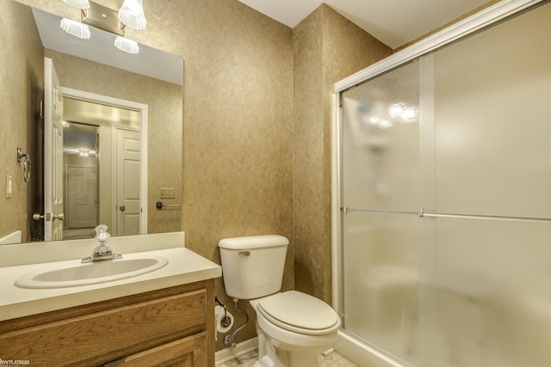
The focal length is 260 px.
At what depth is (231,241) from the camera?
159cm

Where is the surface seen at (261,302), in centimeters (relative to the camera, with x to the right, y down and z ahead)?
(-8, 67, 145)

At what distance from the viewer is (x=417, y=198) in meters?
1.40

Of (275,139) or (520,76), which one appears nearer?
(520,76)

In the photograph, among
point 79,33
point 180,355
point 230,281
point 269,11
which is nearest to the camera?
point 180,355

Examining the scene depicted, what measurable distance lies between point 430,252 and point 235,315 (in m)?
1.24

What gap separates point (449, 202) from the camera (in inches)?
50.2

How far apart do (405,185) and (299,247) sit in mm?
887

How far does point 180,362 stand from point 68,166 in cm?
101

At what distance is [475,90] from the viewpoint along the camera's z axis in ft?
3.91

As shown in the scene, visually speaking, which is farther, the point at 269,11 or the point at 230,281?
the point at 269,11

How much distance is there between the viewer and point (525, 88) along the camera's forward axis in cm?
106

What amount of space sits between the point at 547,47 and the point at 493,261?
89cm

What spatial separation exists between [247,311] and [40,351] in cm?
120

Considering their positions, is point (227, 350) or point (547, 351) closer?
point (547, 351)

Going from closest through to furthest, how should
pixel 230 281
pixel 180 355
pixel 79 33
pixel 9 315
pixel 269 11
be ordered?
pixel 9 315 → pixel 180 355 → pixel 79 33 → pixel 230 281 → pixel 269 11

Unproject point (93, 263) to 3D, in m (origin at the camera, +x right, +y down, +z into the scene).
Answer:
(-0.80, 0.35, 1.14)

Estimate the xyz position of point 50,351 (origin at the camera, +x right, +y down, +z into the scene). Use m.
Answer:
(-0.66, 0.49, 0.76)

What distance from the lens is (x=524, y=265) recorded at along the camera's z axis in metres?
1.06

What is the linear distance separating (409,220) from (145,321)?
1331mm

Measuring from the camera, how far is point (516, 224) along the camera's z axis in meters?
1.07

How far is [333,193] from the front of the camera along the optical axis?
71.9 inches

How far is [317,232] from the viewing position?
5.99 feet
